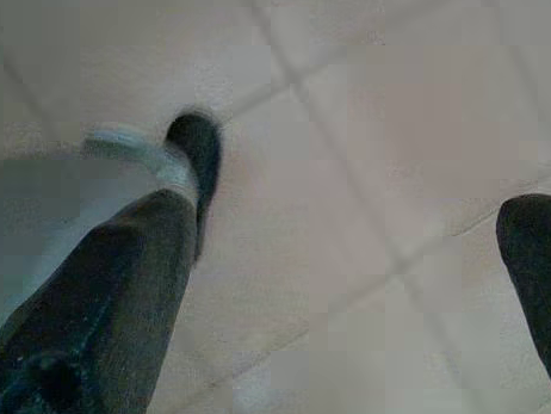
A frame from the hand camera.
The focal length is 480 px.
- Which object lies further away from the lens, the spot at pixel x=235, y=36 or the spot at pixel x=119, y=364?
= spot at pixel x=235, y=36
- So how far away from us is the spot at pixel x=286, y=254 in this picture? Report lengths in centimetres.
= 64.3
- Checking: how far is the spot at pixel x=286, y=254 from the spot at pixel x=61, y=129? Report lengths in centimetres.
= 32.0
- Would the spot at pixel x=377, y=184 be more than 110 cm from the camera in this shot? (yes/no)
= No.
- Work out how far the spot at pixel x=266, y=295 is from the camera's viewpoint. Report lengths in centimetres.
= 65.5
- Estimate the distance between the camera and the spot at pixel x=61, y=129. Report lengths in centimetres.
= 59.3
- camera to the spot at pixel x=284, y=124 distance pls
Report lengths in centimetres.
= 61.6
